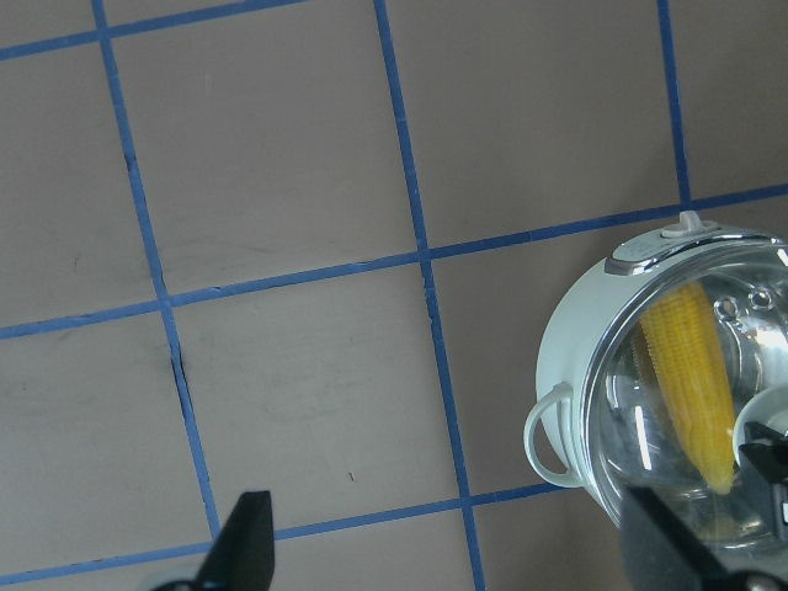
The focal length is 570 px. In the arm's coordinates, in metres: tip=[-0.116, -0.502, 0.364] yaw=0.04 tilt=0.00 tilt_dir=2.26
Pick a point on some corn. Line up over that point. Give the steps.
Corn: at (685, 351)
Spot straight below the gripper: (412, 319)
Gap right in the image: about 0.206 m
Gap up in the image: about -0.013 m
Image right, in the arm's axes = (cos(yaw), sin(yaw)) = (cos(0.04), sin(0.04)) = (0.999, 0.040)
Image up, in the arm's axes = (-sin(yaw), cos(yaw)) = (-0.040, 0.999)
Move = gap right * image right + gap up * image up = 0.206 * (0.999, 0.040) + (-0.013) * (-0.040, 0.999) = (0.206, -0.005) m
Goal = tip + move = (-0.116, -0.502) + (0.206, -0.005) = (0.090, -0.507) m
Length of the move = sqrt(0.206^2 + (-0.005)^2) = 0.206 m
Lined up already (within 0.02 m)? 0.206 >= 0.02, so no
